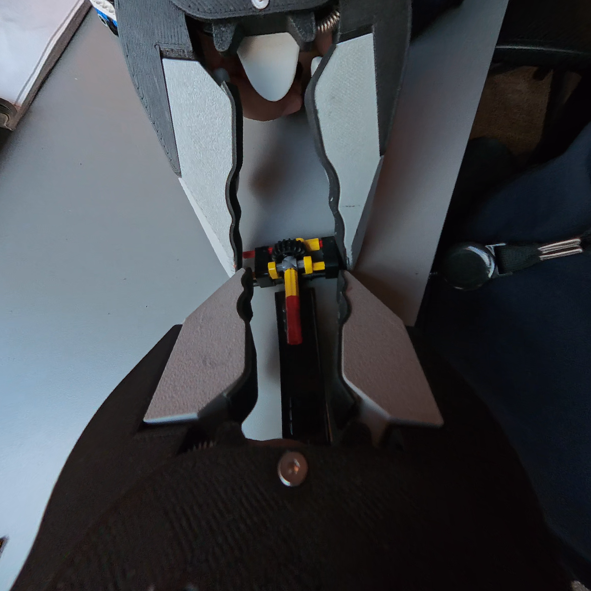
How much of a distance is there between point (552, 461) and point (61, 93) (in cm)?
42.3

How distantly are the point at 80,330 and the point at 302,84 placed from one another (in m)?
0.200

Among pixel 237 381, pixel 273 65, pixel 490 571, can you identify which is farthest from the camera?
pixel 273 65

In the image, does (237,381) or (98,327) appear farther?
(98,327)

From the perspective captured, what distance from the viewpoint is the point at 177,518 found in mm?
43

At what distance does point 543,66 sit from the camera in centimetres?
22.5

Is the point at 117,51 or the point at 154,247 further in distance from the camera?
the point at 117,51

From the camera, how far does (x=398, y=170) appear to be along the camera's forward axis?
0.548 feet

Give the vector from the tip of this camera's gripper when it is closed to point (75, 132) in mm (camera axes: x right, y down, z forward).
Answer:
(-170, -111, 40)

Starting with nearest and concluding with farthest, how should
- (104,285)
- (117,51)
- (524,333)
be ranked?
(524,333)
(104,285)
(117,51)

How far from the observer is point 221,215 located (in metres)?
0.122

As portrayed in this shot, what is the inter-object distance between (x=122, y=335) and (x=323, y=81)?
172mm

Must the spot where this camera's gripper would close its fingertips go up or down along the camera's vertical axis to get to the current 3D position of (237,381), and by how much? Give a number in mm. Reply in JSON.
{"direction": "down", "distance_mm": 40}

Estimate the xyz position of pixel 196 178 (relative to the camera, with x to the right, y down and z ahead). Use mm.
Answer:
(-45, -53, 112)

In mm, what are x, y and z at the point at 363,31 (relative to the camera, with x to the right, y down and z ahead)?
(24, -95, 89)

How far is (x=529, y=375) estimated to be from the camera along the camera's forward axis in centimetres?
14.0

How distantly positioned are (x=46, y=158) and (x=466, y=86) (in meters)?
0.314

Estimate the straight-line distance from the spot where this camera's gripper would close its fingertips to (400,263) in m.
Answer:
0.066

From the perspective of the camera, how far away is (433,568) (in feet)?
0.126

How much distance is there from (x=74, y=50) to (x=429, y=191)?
0.311 meters

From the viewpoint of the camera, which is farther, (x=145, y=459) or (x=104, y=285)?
(x=104, y=285)

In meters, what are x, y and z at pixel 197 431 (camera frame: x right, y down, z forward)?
(-0.025, 0.035, 0.063)

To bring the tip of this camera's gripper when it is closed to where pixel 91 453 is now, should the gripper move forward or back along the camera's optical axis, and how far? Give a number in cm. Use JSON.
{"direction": "back", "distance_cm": 9.7}

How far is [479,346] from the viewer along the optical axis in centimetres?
16.6

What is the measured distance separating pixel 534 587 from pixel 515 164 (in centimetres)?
34.1

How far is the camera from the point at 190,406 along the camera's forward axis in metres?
0.065

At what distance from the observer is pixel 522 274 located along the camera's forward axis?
0.478 feet
